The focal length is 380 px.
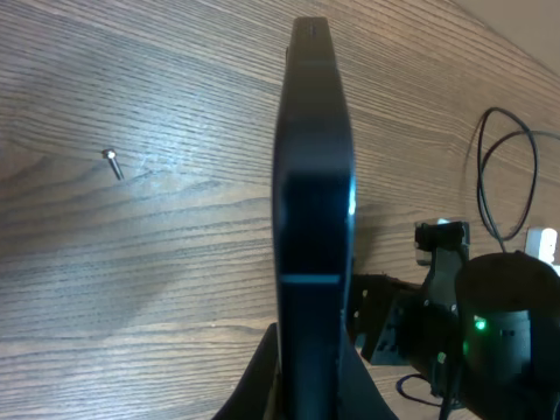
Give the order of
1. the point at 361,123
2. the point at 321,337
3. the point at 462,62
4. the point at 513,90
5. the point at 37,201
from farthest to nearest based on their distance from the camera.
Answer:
the point at 513,90
the point at 462,62
the point at 361,123
the point at 37,201
the point at 321,337

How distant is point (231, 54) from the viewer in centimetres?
31.4

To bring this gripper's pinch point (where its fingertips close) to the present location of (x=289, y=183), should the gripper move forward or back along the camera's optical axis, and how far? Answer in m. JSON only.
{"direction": "back", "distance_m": 0.044}

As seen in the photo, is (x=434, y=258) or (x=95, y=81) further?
(x=434, y=258)

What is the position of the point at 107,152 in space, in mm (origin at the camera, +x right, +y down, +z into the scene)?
(-119, -40, 277)

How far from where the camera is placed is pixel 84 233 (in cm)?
27.7

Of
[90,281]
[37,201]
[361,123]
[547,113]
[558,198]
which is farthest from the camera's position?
[558,198]

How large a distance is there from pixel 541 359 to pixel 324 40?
20.7 centimetres

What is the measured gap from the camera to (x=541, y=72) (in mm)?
558

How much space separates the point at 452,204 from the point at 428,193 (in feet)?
0.167

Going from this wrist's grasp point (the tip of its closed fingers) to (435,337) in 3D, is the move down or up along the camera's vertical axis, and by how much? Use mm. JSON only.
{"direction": "down", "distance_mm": 63}

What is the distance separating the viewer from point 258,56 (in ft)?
1.067

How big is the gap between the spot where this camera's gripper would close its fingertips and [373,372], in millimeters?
394

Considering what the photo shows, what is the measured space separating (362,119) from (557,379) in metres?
0.280

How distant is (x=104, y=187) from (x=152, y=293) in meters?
0.088

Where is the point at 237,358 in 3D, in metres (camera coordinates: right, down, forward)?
(-0.038, 0.134, 0.347)

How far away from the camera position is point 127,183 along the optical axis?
11.30 inches

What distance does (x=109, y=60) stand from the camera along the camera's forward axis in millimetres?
272

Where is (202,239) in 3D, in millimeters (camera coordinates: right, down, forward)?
(-63, 24, 319)

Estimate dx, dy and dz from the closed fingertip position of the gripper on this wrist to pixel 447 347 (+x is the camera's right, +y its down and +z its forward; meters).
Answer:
(0.114, 0.066, 0.170)

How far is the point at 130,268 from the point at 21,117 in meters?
0.121

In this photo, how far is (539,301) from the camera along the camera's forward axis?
0.617 ft

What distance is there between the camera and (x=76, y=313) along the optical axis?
0.280m

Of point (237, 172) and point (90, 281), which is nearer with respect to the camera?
point (90, 281)

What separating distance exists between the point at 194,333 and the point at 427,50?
0.389 m

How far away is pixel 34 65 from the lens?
0.831ft
